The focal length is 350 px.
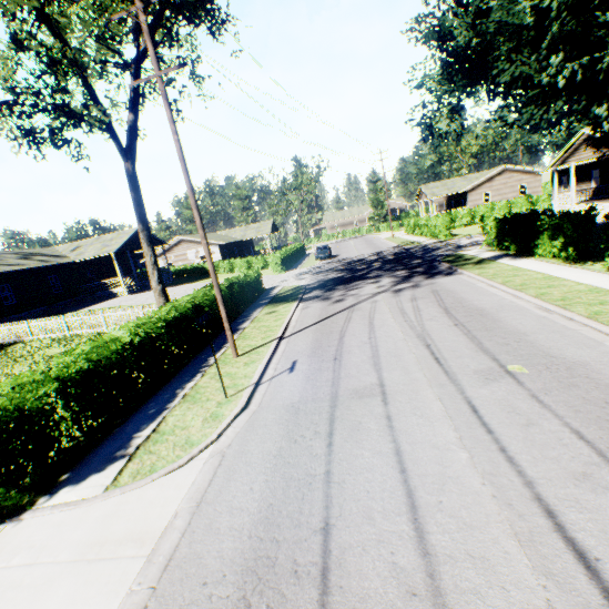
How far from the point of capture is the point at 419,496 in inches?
189

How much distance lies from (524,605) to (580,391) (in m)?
4.53

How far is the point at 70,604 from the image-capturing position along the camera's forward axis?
4.22 metres

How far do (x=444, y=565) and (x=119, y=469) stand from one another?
607cm

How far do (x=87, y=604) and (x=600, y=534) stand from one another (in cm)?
604

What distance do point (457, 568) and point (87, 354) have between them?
8.79m

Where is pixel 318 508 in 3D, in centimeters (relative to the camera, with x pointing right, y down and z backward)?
(20, 294, -496)

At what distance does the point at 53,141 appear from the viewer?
51.1 ft

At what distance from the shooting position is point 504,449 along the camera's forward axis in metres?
5.36

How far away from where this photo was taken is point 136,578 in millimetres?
4392

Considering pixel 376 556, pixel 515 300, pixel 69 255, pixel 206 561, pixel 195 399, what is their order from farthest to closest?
pixel 69 255
pixel 515 300
pixel 195 399
pixel 206 561
pixel 376 556

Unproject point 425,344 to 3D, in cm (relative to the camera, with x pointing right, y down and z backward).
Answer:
(348, 118, -1020)

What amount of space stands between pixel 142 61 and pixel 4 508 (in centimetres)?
1789

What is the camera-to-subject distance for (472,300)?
1360cm

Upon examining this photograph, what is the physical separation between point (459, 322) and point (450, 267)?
1010cm

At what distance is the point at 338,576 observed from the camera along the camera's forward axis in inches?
154

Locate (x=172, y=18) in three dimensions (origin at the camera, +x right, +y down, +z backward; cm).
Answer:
(-595, -1283, -1657)

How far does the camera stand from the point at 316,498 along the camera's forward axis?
203 inches

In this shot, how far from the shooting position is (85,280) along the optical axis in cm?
3685

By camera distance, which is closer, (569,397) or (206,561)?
(206,561)

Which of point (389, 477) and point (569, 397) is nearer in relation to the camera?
point (389, 477)

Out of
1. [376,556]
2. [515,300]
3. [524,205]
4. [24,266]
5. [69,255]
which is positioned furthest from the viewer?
[524,205]

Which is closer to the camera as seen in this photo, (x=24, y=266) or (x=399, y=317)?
(x=399, y=317)
